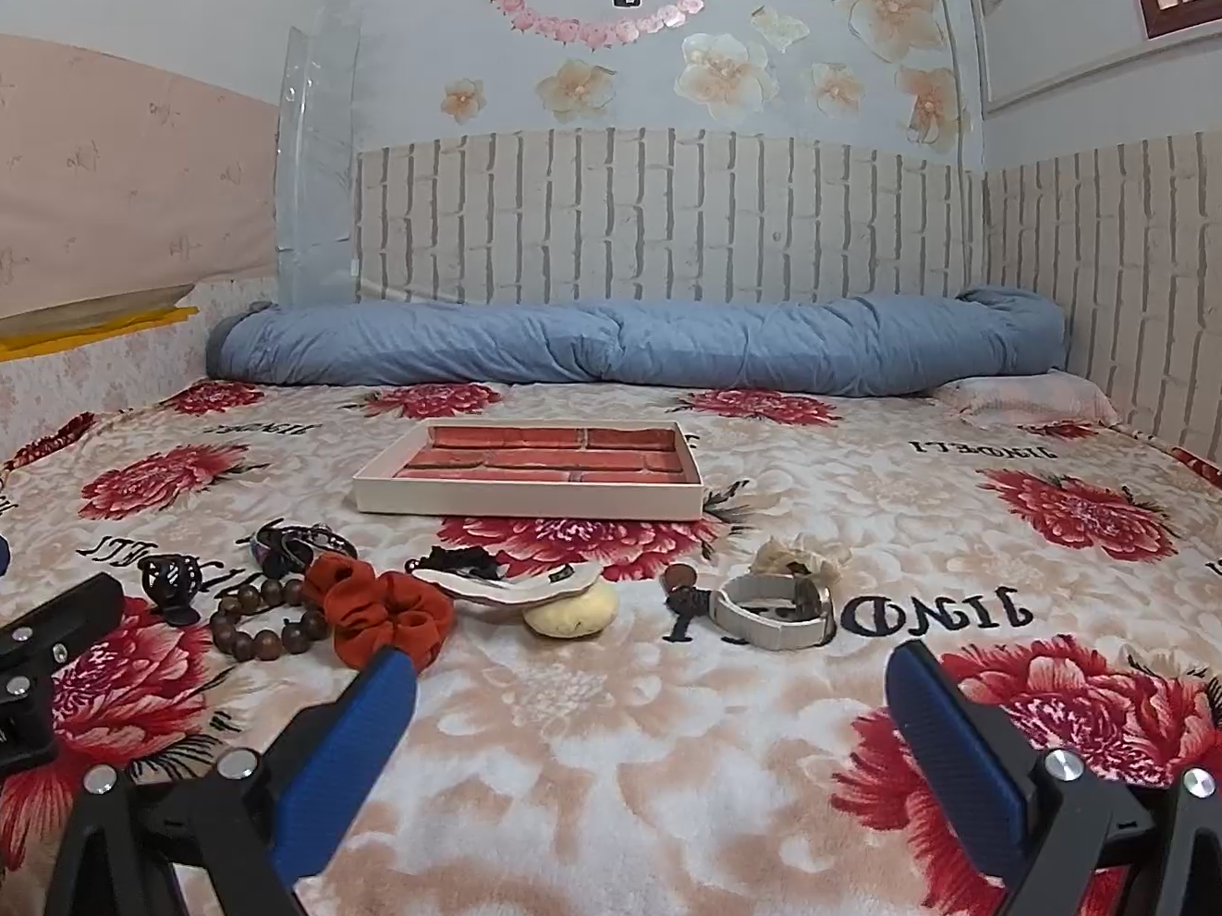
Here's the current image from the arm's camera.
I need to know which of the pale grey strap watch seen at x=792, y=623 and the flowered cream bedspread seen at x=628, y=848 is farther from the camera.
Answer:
pale grey strap watch
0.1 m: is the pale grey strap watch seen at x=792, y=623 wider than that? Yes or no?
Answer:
no
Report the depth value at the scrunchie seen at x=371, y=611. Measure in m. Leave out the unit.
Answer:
0.298
